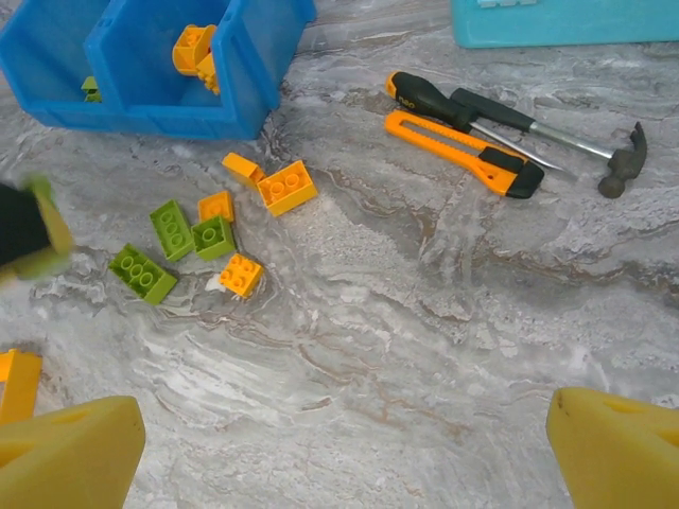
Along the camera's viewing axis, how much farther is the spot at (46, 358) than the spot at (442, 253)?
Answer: roughly 6.0 cm
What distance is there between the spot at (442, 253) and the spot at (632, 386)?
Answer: roughly 15.7 cm
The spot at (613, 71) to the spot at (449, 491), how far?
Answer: roughly 37.9 cm
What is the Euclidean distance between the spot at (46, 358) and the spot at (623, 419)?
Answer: roughly 47.8 cm
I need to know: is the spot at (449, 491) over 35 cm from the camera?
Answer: nope
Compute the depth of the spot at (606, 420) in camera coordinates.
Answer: roughly 7.4 cm
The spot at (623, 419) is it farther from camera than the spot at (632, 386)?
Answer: nope
